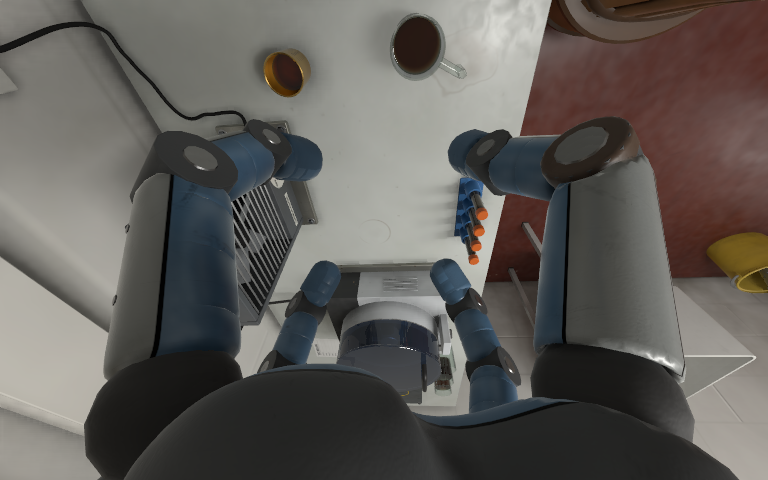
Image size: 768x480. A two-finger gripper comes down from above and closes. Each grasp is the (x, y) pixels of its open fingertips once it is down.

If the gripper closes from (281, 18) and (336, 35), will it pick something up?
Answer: No

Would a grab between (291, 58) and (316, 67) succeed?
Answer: No

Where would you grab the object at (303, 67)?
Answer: [[293, 68], [314, 56]]

